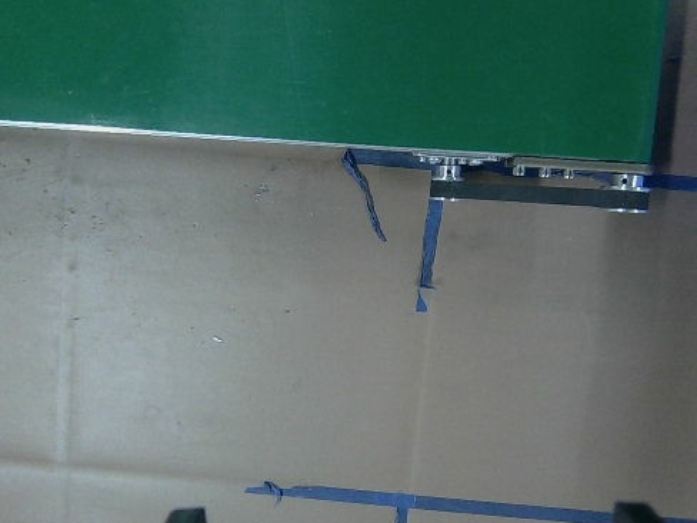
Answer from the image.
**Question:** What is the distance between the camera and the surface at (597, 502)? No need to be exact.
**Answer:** About 47 centimeters.

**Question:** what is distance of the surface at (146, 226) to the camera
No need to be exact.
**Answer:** About 46 centimeters.

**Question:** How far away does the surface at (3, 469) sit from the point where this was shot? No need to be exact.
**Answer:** About 48 centimeters.

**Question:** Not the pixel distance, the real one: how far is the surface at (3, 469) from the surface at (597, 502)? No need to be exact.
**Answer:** About 43 centimeters.

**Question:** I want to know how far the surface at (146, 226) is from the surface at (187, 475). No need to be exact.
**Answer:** About 18 centimeters.

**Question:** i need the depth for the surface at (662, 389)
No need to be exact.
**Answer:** About 46 centimeters.

